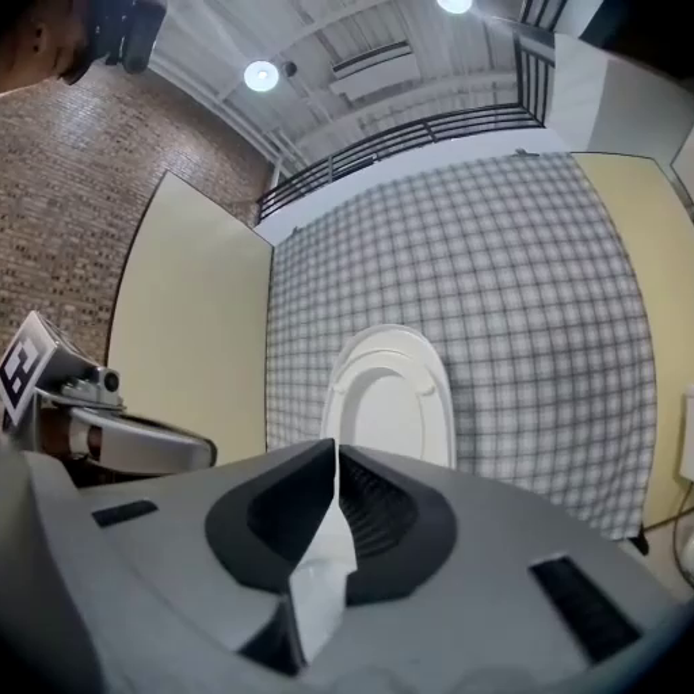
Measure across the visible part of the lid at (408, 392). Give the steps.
Physical size ≈ 34.1 cm
Endpoints: (331, 376), (452, 402)
Apparent size = sqrt((452 - 331)^2 + (402 - 376)^2) = 124 px
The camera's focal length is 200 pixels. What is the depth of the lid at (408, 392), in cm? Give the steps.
Depth = focal length * physical size / apparent size = 200 * 34.1 / 124 = 55.0 cm
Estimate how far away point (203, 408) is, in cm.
90.1
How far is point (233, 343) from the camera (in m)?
1.11
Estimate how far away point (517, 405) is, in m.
0.53
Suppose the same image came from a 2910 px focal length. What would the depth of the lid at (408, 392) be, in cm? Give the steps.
Depth = focal length * physical size / apparent size = 2910 * 34.1 / 124 = 800.2 cm
